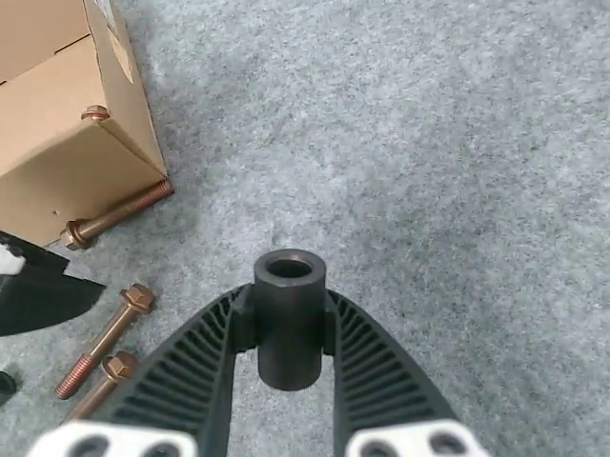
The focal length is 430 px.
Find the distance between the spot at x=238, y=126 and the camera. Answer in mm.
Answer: Roughly 289 mm from the viewpoint.
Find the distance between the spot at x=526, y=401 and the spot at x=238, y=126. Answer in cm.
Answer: The distance is about 22.7 cm.
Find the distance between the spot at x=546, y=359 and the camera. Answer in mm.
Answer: I'd estimate 191 mm.
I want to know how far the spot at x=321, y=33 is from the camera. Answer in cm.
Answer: Maybe 30.2 cm.
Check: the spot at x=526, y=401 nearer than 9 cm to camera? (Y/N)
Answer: N
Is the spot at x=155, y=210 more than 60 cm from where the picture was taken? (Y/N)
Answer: N
